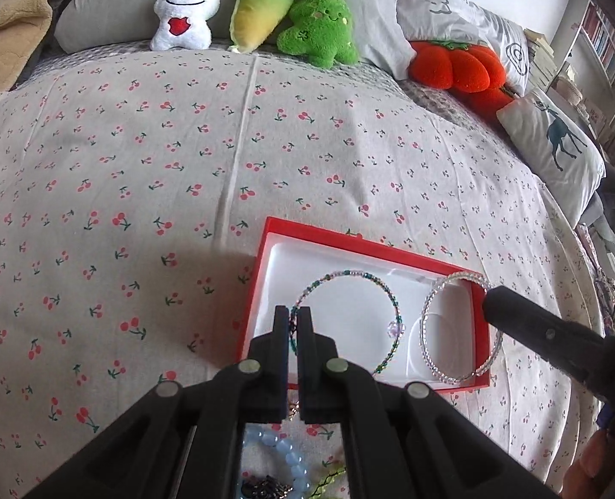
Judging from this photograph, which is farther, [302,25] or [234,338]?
[302,25]

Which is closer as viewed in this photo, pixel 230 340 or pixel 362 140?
pixel 230 340

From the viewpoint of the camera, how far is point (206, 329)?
16.0cm

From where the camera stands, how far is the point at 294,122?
0.266m

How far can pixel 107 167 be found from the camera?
18.8 cm

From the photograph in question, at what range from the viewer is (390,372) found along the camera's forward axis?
0.492ft

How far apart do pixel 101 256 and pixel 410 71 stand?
0.783 meters

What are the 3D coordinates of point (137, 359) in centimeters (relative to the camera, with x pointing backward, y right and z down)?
(-13.1, -10.7, 7.1)

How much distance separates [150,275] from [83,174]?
0.137 meters

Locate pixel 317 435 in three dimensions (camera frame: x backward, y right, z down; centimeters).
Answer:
(-14.5, 0.9, 12.5)

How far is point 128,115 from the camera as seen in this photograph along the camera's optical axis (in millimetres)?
209

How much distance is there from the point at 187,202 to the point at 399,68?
0.669m

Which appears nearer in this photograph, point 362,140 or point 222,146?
point 222,146

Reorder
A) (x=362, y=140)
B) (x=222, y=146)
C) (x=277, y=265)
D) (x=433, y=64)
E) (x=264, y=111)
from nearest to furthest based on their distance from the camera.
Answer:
(x=277, y=265) < (x=222, y=146) < (x=264, y=111) < (x=362, y=140) < (x=433, y=64)

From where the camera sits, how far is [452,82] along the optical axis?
1.701 ft

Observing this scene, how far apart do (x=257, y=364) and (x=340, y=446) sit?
0.410ft

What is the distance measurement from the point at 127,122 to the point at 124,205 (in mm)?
114

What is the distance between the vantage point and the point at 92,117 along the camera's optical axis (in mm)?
195

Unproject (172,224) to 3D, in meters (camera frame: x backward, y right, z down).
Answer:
(-0.184, -0.104, -0.019)

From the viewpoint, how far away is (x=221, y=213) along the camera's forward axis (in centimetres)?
20.1

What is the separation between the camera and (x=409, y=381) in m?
0.151

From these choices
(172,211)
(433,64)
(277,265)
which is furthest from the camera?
(433,64)

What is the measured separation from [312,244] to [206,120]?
18.6 cm
